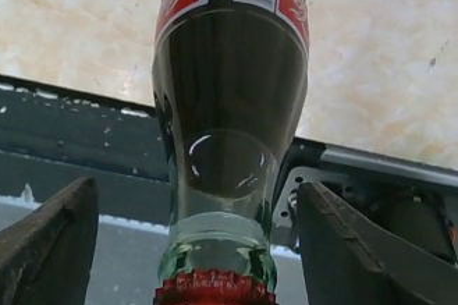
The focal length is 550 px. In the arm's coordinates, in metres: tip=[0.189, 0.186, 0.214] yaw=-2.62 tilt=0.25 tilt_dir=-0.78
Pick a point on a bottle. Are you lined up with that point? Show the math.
Bottle: pixel (233, 25)
Going straight down, the gripper lands at: (199, 187)
Offset right in the picture ~ 0.007 m
Offset up in the picture ~ 0.025 m
Picture right, in the arm's axes = (cos(yaw), sin(yaw)) = (cos(-2.62), sin(-2.62)) = (-0.867, -0.498)
Picture up, in the arm's axes = (-sin(yaw), cos(yaw)) = (0.498, -0.867)
Move = offset right * picture right + offset up * picture up = 0.007 * (-0.867, -0.498) + 0.025 * (0.498, -0.867) = (0.006, -0.025) m
Goal = tip + move = (0.189, 0.186) + (0.006, -0.025) = (0.195, 0.161) m
Distance to move = sqrt(0.006**2 + (-0.025)**2) = 0.026 m
Lined up (within 0.02 m)? 0.026 >= 0.02, so no
